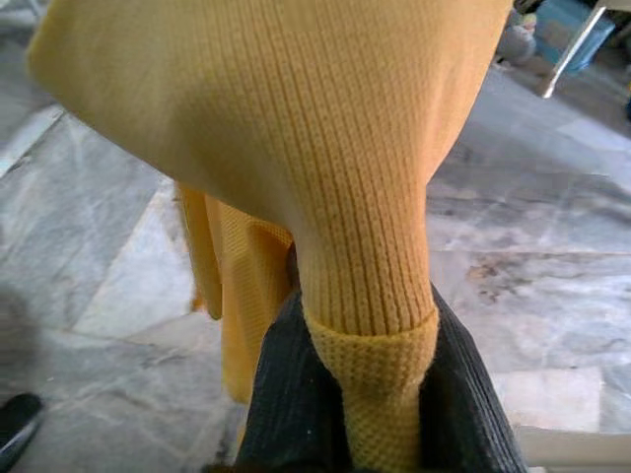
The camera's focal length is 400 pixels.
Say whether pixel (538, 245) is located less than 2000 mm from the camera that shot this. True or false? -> True.
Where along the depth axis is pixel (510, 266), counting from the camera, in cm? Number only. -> 104
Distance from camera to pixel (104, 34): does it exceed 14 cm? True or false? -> False.
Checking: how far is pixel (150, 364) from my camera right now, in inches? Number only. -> 29
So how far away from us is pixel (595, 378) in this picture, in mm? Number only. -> 927
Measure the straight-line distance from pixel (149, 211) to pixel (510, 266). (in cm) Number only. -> 91
